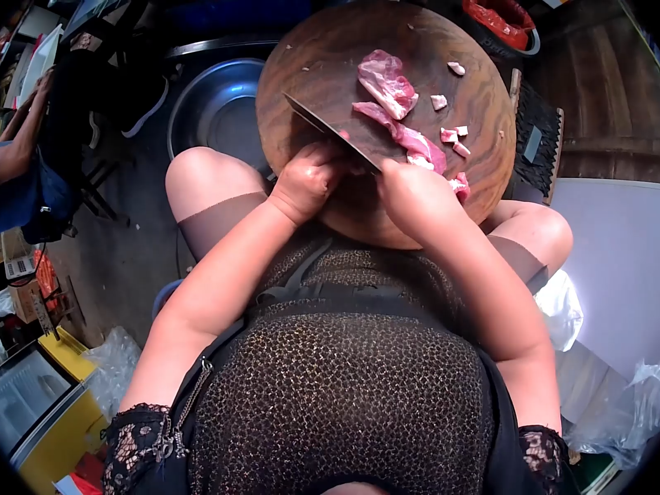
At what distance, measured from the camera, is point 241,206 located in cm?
36.0

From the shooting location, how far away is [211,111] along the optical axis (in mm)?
652

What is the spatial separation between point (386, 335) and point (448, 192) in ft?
0.535

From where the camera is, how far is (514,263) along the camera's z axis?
0.334m

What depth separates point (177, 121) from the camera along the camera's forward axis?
58.5 cm

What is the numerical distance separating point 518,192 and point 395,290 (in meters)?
0.753

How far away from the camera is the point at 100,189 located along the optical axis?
2.051 ft

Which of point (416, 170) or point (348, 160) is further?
point (348, 160)

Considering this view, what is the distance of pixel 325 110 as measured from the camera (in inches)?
14.26

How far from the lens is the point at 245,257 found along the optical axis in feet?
0.974

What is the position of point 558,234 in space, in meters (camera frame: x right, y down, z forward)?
(0.382, -0.017, 0.296)

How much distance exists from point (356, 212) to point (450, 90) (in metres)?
0.281

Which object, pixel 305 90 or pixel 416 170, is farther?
pixel 305 90

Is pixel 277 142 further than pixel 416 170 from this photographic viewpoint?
Yes

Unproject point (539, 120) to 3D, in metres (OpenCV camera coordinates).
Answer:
(0.588, -0.347, 0.454)

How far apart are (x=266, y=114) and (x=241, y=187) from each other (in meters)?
0.125

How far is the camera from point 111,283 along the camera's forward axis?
766 mm

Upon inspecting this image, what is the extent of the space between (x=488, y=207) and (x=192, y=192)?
48.2 centimetres

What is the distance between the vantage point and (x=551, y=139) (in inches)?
17.67

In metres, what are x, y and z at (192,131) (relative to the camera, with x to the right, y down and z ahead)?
(-0.423, -0.354, 0.638)

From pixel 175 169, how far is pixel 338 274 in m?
0.283
